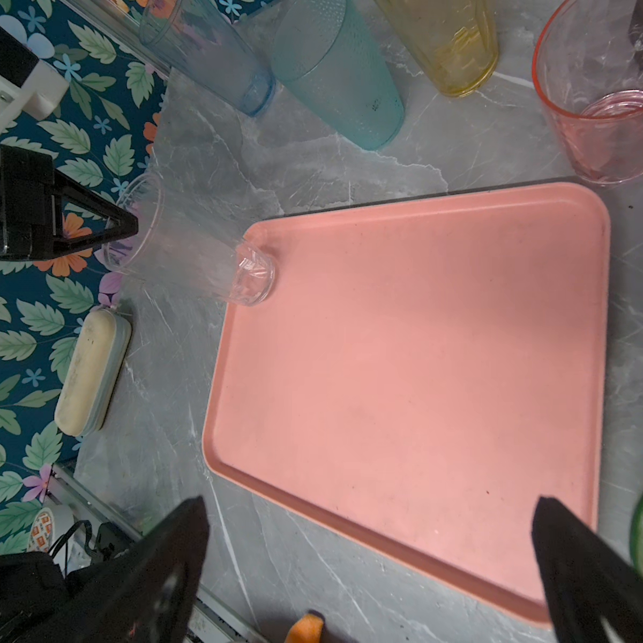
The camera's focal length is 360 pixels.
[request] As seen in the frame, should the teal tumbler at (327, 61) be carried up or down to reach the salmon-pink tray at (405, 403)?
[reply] Down
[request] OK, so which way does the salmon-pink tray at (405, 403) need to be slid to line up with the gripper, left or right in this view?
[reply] Left
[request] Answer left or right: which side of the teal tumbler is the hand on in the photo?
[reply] Right
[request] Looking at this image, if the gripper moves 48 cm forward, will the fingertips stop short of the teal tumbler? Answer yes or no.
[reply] No
